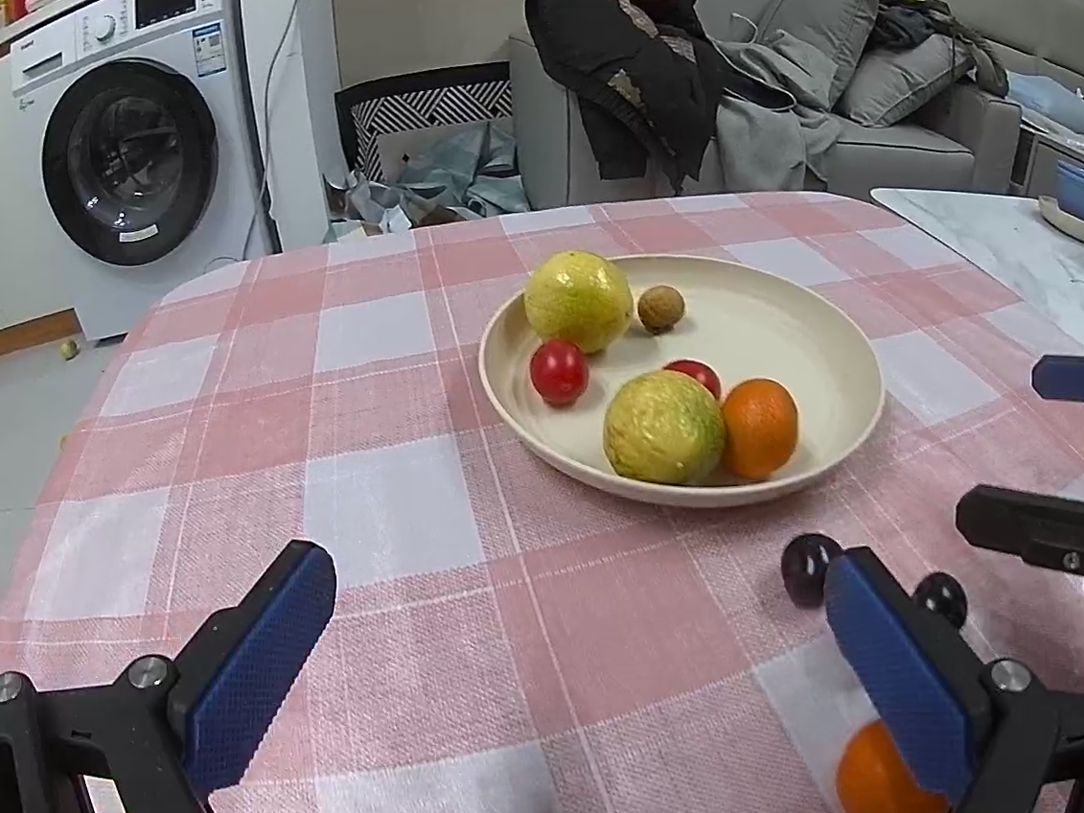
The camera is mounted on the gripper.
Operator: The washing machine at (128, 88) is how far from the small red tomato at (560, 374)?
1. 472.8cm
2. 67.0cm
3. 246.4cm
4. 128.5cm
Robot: 4
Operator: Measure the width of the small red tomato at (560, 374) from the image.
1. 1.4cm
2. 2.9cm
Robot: 2
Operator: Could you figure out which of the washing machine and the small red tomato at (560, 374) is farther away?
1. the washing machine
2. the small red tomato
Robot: 1
